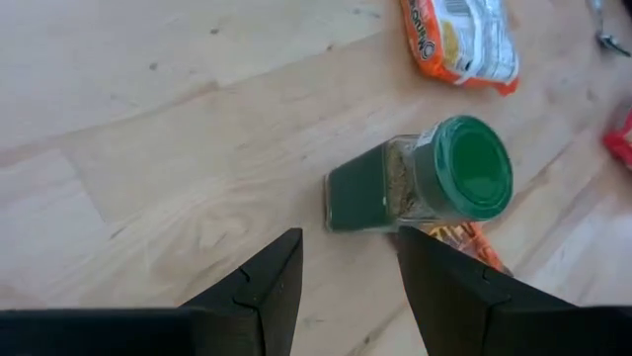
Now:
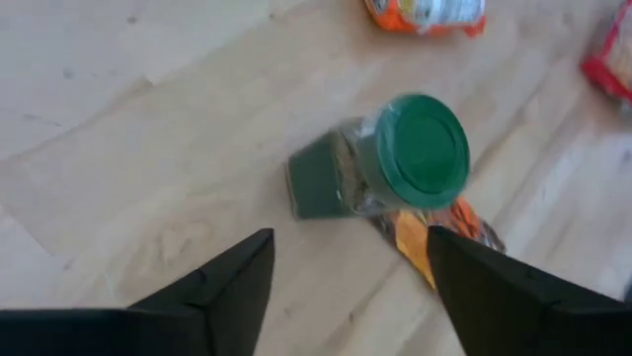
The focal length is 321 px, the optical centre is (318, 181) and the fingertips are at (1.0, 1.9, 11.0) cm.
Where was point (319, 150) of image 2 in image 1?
[369, 158]
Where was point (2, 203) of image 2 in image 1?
[75, 165]
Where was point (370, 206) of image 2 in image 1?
[418, 213]
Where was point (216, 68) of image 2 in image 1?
[276, 83]
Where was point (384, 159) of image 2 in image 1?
[440, 167]
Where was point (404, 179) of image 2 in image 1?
[456, 187]
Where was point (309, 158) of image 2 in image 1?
[356, 167]
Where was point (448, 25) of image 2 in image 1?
[485, 80]
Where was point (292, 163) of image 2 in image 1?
[334, 175]
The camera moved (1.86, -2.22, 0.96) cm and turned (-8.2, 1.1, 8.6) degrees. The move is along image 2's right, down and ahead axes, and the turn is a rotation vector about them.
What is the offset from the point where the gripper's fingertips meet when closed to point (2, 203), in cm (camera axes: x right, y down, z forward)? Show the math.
Match in image 1: (75, 165)
Lens distortion: small
Without the rotation = (75, 165) rotated by (8.2, -1.1, -8.6) degrees = (60, 156)
Disparity in x = 60 − 2 = 58 px
Pixels from centre = 60 − 318 = -258 px
Depth = (focal length × move right − pixels from centre × move ahead) ÷ disparity = (321 × 1.86 − (-258) × 0.96) ÷ 58 = (597.06 − (-247.68)) ÷ 58 = 844.74 ÷ 58 = 14.6 cm
Right of the camera ≈ -14.6 cm
Down from the camera ≈ 1.0 cm
Offset = (right, down, depth) − fingertips = (-14.6, 1.0, 14.6) − (1.0, 1.9, 11.0) = (-15.6, -0.9, 3.6) cm
Between the fingers? no
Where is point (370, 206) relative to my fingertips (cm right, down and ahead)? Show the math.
Match in image 1: (418, 213)
Lens distortion: small
Without the rotation = (418, 213) rotated by (8.2, -1.1, -8.6) degrees = (411, 152)
Disparity in y = 152 − 206 = -54 px
Pixels from centre = 152 − 181 = -29 px
Depth = (focal length × move down − pixels from centre × move ahead) ÷ disparity = (321 × (-2.22) − (-29) × 0.96) ÷ (-54) = (-712.62 − (-27.84)) ÷ (-54) = -684.78 ÷ (-54) = 12.7 cm
Right of the camera = (x − centre x) × depth ÷ focal length = (370 − 318) × 12.7 ÷ 321 = 2.1 cm
Down from the camera = (y − centre y) × depth ÷ focal length = (206 − 181) × 12.7 ÷ 321 = 1.0 cm
Offset = (right, down, depth) − fingertips = (2.1, 1.0, 12.7) − (1.0, 1.9, 11.0) = (1.1, -0.9, 1.7) cm
Between the fingers? no
